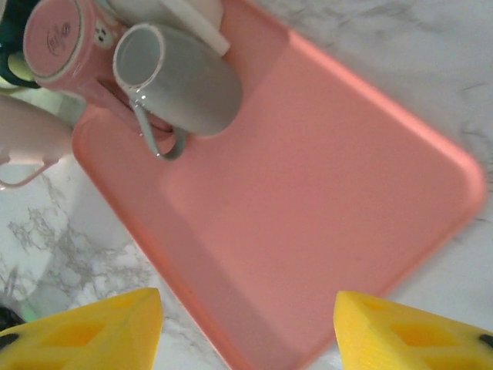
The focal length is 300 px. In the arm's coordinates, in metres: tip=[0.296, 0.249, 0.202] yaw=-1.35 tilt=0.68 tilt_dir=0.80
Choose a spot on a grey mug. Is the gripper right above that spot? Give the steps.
Grey mug: at (181, 80)
Spot straight below the gripper: (336, 254)
Offset right in the image ~ -0.099 m
Offset up in the image ~ 0.136 m
Image right, in the arm's axes = (cos(yaw), sin(yaw)) = (cos(-1.35), sin(-1.35)) = (0.219, -0.976)
Image up, in the arm's axes = (-sin(yaw), cos(yaw)) = (0.976, 0.219)
Move = offset right * image right + offset up * image up = -0.099 * (0.219, -0.976) + 0.136 * (0.976, 0.219) = (0.111, 0.126) m
Goal = tip + move = (0.296, 0.249) + (0.111, 0.126) = (0.407, 0.375) m
Distance to move = sqrt(0.111**2 + 0.126**2) = 0.168 m
Lined up (within 0.02 m)? 0.168 >= 0.02, so no
